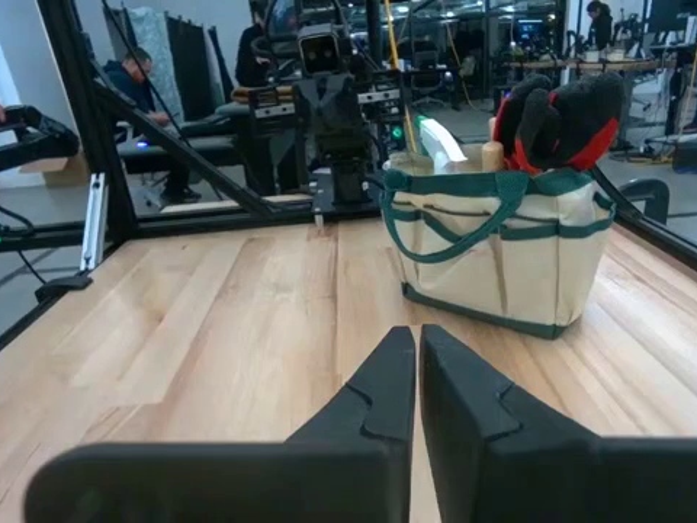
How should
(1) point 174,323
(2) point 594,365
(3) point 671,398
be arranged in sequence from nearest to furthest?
(3) point 671,398
(2) point 594,365
(1) point 174,323

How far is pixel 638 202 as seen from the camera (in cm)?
64.8

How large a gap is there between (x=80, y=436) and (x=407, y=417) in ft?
1.196

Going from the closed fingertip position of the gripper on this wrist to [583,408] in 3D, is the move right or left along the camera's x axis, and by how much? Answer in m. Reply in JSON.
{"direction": "right", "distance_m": 0.148}

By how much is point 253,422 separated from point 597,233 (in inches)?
11.78

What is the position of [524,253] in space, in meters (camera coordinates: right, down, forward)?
(0.142, -0.006, 0.371)

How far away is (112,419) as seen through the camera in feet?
1.192

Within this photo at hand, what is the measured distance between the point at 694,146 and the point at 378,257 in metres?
4.420

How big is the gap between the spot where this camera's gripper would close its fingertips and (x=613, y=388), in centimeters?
29.9

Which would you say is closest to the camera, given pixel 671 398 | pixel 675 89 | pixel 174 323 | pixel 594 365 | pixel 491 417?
pixel 491 417

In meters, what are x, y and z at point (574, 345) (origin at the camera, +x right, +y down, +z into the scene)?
(0.192, 0.071, 0.388)

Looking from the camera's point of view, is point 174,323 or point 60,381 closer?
point 60,381

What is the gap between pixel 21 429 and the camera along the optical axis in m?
0.364

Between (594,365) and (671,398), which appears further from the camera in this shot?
(594,365)

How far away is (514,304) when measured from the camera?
0.399 metres

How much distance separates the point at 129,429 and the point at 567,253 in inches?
14.04

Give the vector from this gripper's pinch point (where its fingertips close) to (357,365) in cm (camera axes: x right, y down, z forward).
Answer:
(-0.8, 6.8, 28.6)

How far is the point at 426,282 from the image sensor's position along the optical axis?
1.466 ft

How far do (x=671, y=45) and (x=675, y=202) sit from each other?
190.7cm

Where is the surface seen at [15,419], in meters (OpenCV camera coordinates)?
(-0.259, 0.123, 0.376)

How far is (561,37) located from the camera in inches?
202.06

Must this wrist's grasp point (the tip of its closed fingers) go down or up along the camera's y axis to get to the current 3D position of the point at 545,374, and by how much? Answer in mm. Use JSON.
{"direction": "down", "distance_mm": 69}

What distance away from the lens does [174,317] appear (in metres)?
0.507

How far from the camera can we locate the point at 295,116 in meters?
0.565

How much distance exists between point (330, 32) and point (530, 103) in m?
0.297

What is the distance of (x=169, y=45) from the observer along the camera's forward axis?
15.920ft

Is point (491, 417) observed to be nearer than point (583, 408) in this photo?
Yes
